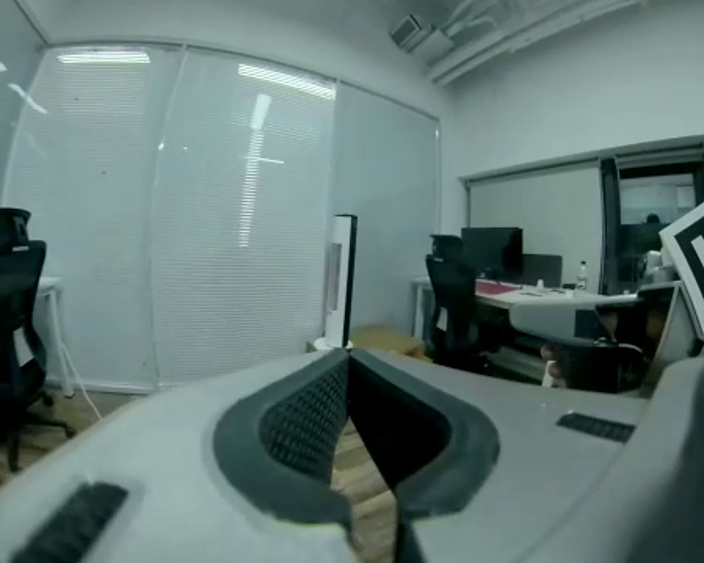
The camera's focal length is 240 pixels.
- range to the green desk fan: not in view
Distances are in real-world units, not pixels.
- Euclidean point column 544, row 206–point column 532, row 237: 0.29 meters
- depth at the tall white tower fan: 1.41 meters
- line length point column 339, row 170 to point column 480, row 101: 1.73 meters
